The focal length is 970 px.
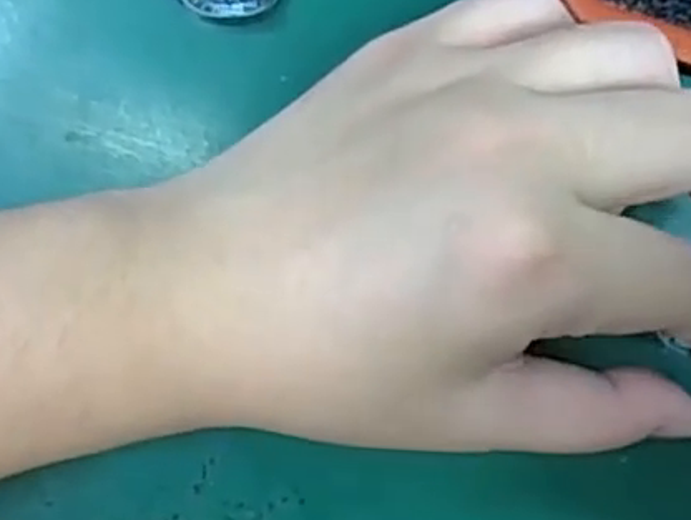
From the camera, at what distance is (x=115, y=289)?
8.17 inches

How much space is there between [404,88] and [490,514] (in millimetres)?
130

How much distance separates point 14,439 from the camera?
0.207 meters

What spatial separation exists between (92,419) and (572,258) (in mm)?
106

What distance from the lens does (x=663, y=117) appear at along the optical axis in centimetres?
19.7

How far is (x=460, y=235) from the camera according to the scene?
0.601 feet

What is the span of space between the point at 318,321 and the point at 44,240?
0.215 feet

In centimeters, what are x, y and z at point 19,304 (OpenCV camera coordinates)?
(-7.0, 1.0, 20.7)

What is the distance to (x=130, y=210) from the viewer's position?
0.716 ft

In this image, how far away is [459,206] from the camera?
18.6 cm

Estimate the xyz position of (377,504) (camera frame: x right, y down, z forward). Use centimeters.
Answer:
(0.9, 6.8, 27.3)

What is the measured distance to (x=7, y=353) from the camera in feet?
0.668

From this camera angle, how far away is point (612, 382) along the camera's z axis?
0.767 ft

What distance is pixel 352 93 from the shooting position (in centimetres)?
21.9

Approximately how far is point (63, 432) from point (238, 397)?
0.127 feet

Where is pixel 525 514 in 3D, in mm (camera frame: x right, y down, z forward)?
(51, 72, 278)

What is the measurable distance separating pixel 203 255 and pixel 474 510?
0.395 feet

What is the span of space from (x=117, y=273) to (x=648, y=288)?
0.362 feet
